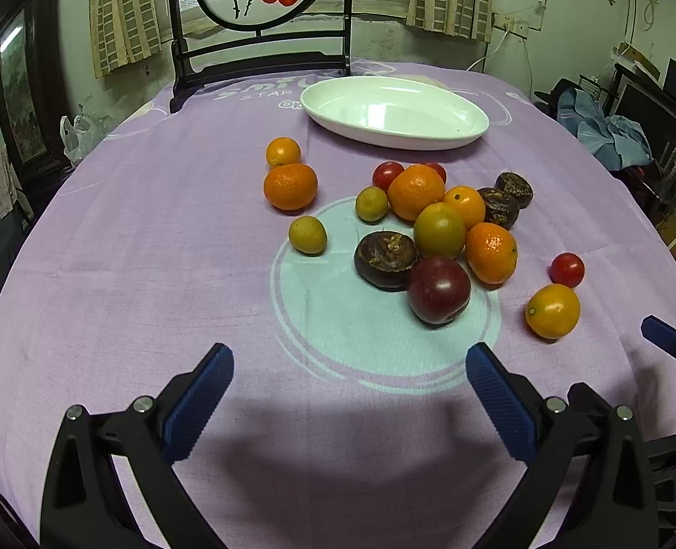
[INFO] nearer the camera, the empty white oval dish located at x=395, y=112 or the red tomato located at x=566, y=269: The red tomato
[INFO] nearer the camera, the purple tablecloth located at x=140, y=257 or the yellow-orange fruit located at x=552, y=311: The yellow-orange fruit
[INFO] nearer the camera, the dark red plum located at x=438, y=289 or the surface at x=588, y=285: The dark red plum located at x=438, y=289
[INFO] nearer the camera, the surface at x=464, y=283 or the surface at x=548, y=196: The surface at x=464, y=283
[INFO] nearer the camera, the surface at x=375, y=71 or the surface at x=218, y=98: The surface at x=218, y=98
